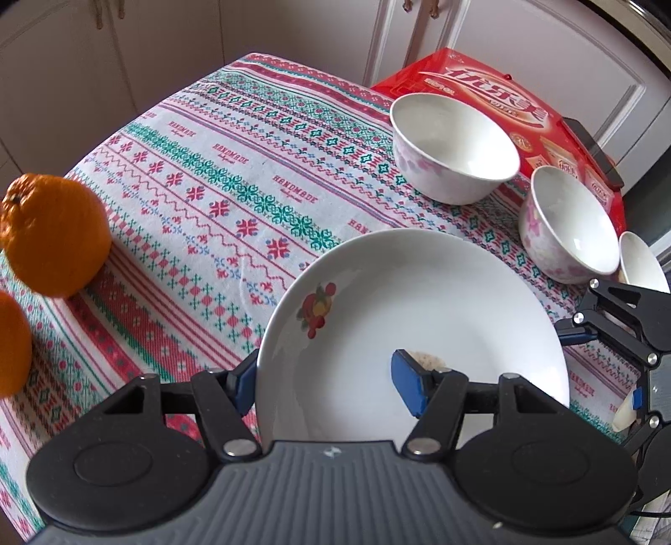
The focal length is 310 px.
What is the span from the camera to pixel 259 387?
0.407 ft

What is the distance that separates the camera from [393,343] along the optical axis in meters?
0.167

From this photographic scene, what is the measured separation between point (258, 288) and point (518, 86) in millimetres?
609

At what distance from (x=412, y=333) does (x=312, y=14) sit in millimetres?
864

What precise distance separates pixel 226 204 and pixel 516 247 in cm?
24.4

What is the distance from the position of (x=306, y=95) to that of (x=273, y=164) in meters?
0.117

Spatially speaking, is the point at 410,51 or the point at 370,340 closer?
the point at 370,340

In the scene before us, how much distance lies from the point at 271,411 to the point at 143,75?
97.6 centimetres

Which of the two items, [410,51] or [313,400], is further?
[410,51]

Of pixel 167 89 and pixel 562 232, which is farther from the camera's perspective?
pixel 167 89

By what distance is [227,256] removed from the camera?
0.203 m

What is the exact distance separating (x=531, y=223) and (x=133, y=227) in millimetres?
309

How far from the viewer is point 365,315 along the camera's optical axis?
0.169m

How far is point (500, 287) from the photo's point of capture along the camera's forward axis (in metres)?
0.173

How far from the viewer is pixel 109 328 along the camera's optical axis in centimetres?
16.8

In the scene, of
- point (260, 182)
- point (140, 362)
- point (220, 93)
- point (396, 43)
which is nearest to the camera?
point (140, 362)

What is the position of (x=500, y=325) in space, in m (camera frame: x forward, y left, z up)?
(0.173, -0.104, -0.027)

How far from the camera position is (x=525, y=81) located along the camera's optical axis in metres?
0.495

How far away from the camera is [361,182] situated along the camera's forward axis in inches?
9.63

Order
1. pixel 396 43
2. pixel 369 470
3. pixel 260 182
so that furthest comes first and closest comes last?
pixel 396 43 → pixel 260 182 → pixel 369 470

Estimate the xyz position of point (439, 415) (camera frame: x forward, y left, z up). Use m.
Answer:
(0.074, -0.028, -0.035)

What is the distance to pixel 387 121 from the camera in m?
0.289

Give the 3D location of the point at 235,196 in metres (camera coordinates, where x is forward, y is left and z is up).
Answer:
(0.225, 0.075, 0.065)
